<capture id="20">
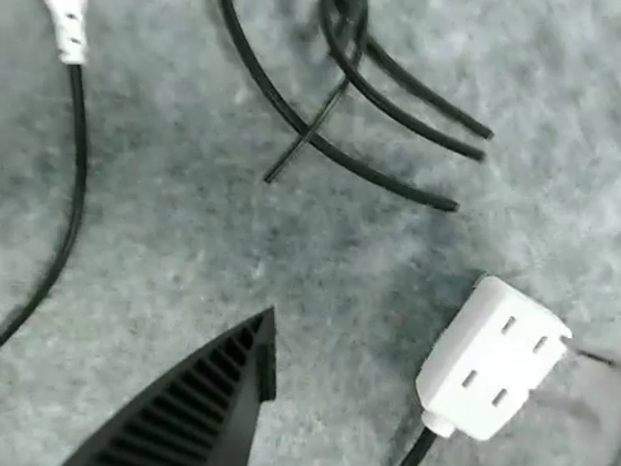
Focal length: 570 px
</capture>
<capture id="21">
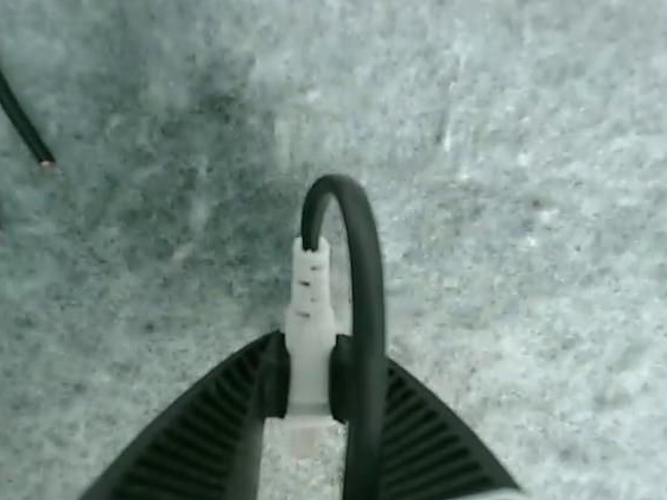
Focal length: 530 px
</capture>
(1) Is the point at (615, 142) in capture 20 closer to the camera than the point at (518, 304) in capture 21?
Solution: no
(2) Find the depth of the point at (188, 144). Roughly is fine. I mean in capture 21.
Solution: about 15cm
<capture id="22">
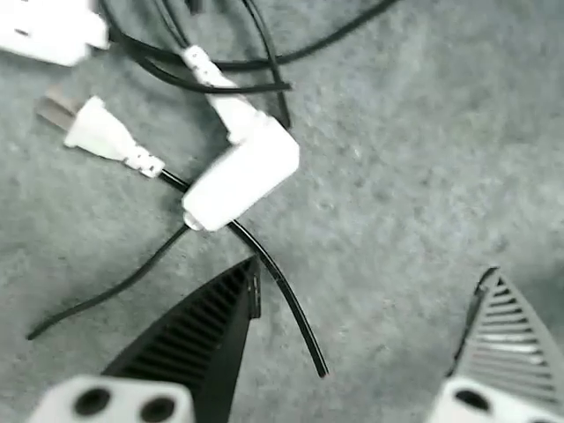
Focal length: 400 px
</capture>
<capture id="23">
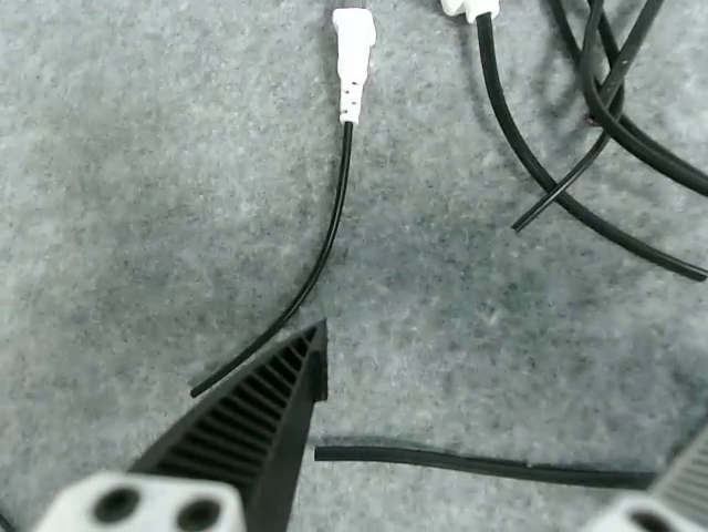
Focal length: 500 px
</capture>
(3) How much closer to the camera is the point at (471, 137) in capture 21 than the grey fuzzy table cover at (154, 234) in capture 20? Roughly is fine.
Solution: 5cm
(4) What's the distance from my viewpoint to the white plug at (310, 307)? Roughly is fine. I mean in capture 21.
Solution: about 12cm
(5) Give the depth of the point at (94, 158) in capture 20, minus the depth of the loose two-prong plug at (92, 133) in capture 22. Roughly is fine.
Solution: 3cm
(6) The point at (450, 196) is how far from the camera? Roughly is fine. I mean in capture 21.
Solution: about 15cm
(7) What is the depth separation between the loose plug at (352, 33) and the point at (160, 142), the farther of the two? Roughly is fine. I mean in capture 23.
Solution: about 3cm
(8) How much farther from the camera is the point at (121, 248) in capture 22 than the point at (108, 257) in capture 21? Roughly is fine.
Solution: 4cm
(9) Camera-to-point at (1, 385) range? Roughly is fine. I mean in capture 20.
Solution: about 21cm
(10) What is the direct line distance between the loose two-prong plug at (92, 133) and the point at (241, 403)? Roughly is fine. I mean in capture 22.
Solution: about 18cm
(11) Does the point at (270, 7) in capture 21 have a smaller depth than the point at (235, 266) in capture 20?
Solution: yes
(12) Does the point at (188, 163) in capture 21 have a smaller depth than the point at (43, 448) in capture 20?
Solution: yes
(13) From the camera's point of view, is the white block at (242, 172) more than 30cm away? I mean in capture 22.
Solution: no
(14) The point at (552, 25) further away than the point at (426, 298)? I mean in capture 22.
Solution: no
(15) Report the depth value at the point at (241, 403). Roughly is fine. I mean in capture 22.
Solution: about 25cm
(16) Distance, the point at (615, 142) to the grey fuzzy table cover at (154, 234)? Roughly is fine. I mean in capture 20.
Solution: about 16cm
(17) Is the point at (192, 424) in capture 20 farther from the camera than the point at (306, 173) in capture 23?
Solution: no
